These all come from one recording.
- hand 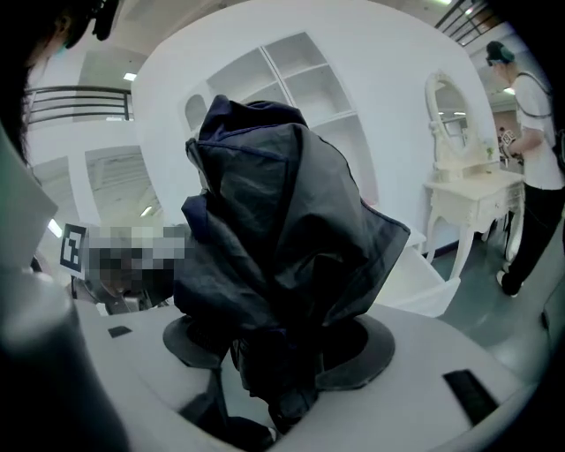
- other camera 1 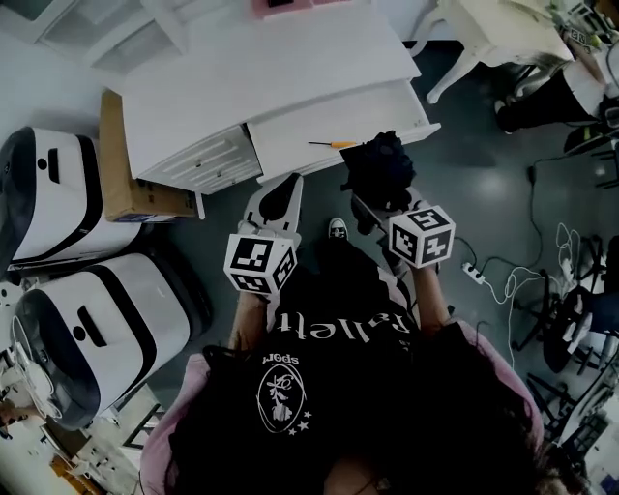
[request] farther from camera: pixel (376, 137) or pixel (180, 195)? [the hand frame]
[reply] Pixel (180, 195)
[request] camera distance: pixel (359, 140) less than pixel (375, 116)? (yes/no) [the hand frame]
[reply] No
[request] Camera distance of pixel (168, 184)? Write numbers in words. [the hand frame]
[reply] One hundred sixteen centimetres
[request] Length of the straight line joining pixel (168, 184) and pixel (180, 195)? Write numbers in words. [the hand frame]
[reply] Twenty-three centimetres
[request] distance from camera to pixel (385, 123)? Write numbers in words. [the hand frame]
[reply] Forty-eight centimetres
